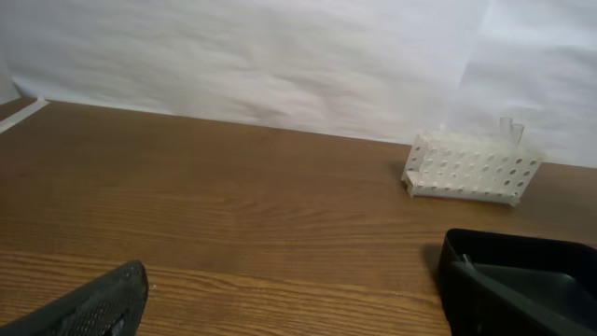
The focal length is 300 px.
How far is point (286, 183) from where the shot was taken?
1.518 ft

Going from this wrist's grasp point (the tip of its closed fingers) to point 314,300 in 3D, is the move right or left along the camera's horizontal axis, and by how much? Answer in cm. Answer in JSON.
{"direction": "right", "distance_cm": 2.2}

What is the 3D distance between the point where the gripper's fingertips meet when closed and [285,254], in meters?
0.250

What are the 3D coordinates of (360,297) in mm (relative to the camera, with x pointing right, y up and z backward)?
(68, -128, -300)

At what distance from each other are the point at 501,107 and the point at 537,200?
195mm

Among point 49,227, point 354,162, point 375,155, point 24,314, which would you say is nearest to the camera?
point 24,314

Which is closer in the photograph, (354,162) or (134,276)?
(134,276)

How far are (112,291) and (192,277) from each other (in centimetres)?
23.4

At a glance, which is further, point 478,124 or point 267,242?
point 478,124

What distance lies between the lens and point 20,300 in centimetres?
25.8

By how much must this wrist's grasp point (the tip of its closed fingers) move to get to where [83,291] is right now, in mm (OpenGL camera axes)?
(-52, 5, 22)

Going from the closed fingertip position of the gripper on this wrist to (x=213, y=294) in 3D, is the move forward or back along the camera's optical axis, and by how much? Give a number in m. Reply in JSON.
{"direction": "forward", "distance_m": 0.188}

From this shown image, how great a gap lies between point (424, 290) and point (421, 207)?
0.159 m

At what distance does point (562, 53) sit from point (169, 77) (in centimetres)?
73.7

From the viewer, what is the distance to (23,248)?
11.97 inches

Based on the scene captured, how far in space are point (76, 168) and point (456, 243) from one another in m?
0.516

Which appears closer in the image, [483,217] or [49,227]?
[49,227]

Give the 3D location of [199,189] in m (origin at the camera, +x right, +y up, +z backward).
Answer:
(-0.130, -0.029, -0.423)

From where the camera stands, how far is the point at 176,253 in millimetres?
321

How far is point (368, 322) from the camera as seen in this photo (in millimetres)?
277

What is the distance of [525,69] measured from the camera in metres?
0.558

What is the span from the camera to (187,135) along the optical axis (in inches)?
22.29

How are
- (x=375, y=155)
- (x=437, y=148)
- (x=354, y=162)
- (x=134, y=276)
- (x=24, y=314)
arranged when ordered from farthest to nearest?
(x=375, y=155) > (x=354, y=162) > (x=437, y=148) > (x=24, y=314) > (x=134, y=276)

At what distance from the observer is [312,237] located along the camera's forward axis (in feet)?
1.204

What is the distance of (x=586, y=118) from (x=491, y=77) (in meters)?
0.221

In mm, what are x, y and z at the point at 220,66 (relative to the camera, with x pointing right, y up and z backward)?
(-138, 198, -583)

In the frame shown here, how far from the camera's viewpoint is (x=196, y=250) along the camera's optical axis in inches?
12.92
